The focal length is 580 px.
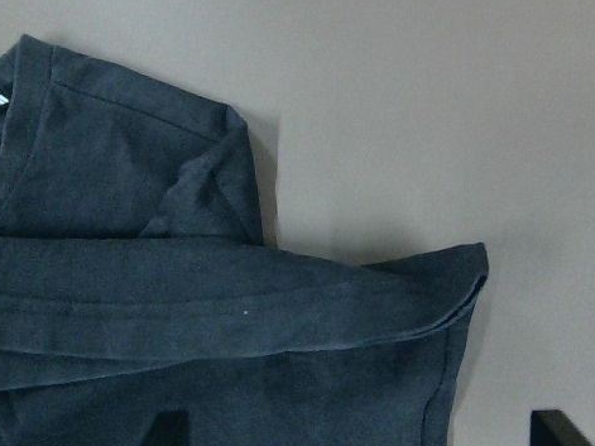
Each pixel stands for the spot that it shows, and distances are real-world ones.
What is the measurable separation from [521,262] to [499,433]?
6.9cm

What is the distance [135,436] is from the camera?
0.25 m

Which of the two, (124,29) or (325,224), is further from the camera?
(124,29)

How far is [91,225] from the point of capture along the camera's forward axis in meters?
0.28

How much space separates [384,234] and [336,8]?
0.11m

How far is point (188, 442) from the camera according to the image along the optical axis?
134 mm

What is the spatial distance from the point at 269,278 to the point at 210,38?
0.13 meters

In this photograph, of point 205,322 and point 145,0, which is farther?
point 145,0

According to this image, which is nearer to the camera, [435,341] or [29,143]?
[435,341]

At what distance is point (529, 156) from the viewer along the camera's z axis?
0.25 meters

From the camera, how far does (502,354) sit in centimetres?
23.5

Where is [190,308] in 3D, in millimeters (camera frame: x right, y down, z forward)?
(-44, 35, 242)

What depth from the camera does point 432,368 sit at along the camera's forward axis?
0.773 ft

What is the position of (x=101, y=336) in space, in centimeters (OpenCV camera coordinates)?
(-8.1, 4.7, 24.3)

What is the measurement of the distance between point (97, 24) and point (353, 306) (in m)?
0.20

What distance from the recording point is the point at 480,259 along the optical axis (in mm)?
239

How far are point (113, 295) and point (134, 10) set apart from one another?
5.90 inches

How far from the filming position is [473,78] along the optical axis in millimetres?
261

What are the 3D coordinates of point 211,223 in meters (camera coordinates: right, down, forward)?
(-0.038, 0.000, 0.262)

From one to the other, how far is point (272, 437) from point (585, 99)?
197 millimetres

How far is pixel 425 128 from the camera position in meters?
0.26
